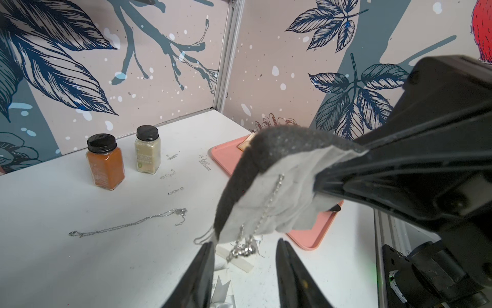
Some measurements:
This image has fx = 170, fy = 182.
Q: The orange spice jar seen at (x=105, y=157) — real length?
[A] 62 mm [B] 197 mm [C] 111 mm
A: [C]
